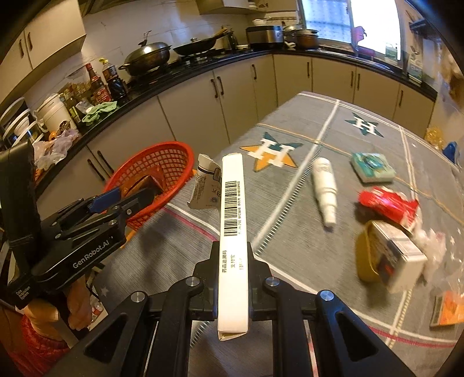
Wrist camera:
Does the long flat white medicine box fit in 3 centimetres of space side to side? (yes/no) Answer: yes
Estimate how far from the lens the creased leaflet is. Roughly is fine. Spell it out. Answer: thirteen centimetres
Is the teal packet farther from the camera than the long flat white medicine box, or is it the other way around? Answer: the teal packet
